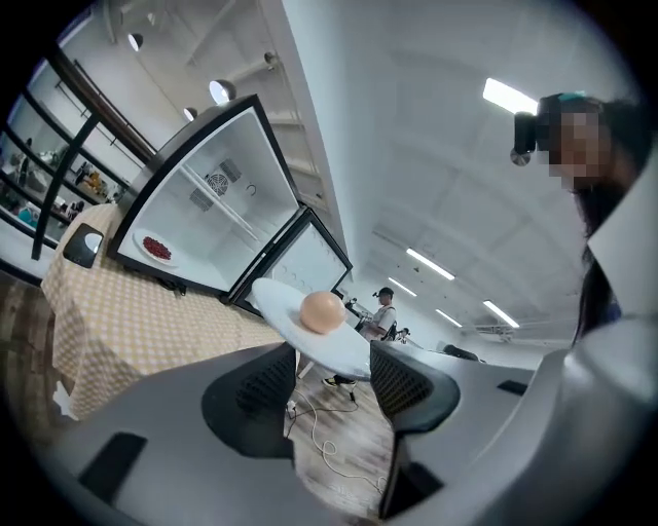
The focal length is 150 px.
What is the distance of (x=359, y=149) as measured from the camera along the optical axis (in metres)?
1.847

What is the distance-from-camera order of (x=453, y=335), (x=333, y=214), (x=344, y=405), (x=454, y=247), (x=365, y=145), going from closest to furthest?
(x=344, y=405), (x=365, y=145), (x=333, y=214), (x=454, y=247), (x=453, y=335)

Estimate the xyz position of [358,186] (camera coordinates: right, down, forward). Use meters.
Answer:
(0.460, -1.319, 2.440)

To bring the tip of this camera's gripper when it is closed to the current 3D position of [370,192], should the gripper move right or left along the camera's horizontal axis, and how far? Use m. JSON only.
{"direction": "right", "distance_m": 0.790}

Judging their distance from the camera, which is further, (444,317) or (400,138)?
(444,317)

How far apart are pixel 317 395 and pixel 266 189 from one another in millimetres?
1915

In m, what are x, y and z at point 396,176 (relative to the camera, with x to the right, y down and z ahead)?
(1.331, -1.805, 2.788)

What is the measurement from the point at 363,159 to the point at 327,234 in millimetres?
2079

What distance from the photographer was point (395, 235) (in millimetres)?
4314

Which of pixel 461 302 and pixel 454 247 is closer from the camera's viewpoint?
pixel 454 247

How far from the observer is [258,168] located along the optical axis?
0.449 metres

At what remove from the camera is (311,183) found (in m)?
4.111

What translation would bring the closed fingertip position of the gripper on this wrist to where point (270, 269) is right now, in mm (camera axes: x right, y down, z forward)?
(-225, -34, 430)

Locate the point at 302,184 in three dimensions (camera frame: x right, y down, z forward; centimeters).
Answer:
(-85.9, -244.7, 439.2)

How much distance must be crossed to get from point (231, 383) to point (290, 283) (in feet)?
1.970

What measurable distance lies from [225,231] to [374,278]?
6.187 metres

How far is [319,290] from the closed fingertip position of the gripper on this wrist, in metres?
0.643

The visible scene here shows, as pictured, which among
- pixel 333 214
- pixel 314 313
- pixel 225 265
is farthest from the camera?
pixel 333 214

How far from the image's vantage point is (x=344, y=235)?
3.189 meters

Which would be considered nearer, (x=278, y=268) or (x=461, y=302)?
(x=278, y=268)

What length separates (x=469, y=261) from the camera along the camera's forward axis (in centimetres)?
307.8

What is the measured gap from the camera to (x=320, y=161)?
1647 millimetres

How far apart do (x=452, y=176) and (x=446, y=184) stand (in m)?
0.211

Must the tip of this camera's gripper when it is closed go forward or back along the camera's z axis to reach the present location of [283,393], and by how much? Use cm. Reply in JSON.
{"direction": "back", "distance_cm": 3.5}

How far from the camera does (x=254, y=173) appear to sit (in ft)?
1.611

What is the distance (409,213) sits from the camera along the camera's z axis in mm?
3317

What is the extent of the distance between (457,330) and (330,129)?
318.93 inches
